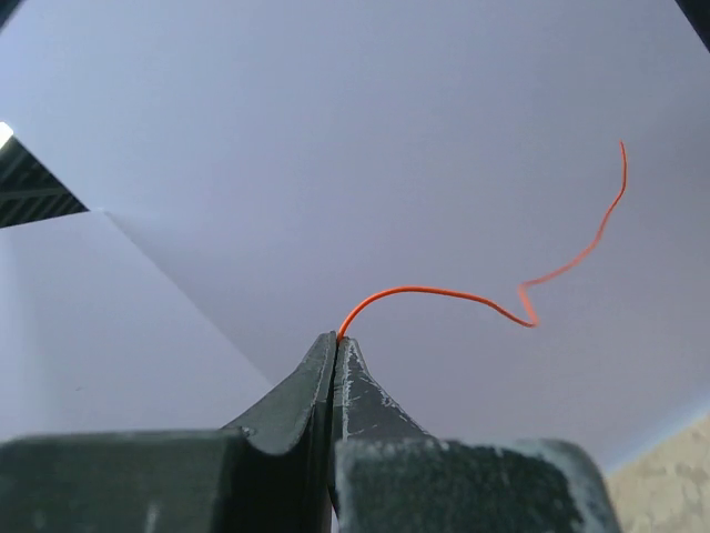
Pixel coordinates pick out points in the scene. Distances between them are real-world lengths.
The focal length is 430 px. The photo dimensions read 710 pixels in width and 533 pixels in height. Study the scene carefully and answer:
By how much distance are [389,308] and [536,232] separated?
0.27m

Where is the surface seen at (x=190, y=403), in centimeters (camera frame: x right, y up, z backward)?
(-24.8, -19.3, -62.2)

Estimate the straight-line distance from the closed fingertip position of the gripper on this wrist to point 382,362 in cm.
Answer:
65.2

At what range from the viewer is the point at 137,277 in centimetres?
71.2

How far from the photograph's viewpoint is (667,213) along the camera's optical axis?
2.218 ft

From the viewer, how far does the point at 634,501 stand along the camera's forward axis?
676mm

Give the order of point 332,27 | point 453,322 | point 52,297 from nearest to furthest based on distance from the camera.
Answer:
point 52,297, point 332,27, point 453,322

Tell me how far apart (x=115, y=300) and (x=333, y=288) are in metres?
0.34

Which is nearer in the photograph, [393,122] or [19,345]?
[19,345]

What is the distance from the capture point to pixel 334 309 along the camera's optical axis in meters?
0.76

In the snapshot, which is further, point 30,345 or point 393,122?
point 393,122

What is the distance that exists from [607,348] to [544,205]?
0.897 ft

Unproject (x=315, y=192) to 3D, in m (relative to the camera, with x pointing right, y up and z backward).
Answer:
(-0.076, 0.127, -0.712)

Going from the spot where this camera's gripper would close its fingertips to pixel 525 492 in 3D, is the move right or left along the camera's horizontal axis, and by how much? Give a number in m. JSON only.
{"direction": "right", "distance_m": 0.020}

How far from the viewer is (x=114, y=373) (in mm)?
557

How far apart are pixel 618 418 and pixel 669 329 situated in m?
0.18

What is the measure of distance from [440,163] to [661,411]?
575 millimetres

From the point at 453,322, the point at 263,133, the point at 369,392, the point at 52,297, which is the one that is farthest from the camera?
the point at 453,322

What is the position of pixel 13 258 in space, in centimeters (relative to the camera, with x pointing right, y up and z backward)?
(-45.2, 1.5, -55.4)

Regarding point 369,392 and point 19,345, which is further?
point 19,345

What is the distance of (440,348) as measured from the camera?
76.6cm

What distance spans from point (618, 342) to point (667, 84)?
40.7cm

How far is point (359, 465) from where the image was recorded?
0.106 ft

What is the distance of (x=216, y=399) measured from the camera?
0.67 m

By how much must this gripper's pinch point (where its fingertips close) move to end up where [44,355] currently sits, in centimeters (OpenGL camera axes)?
(-36.1, -7.5, -35.0)

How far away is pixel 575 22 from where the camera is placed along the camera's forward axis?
60.7cm

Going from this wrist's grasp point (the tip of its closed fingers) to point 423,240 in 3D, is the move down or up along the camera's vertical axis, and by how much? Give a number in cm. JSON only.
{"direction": "up", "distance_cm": 7.3}
